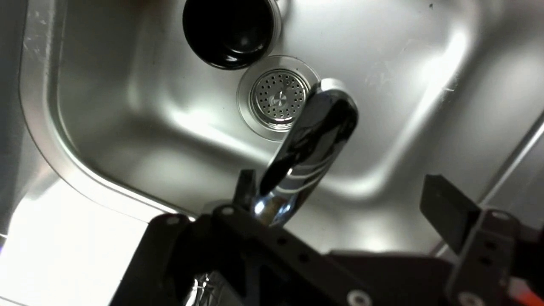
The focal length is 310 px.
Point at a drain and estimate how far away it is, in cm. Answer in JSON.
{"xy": [276, 82], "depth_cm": 41.8}
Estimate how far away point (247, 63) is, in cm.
33.3
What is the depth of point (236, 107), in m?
0.434
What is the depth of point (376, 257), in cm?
9.5
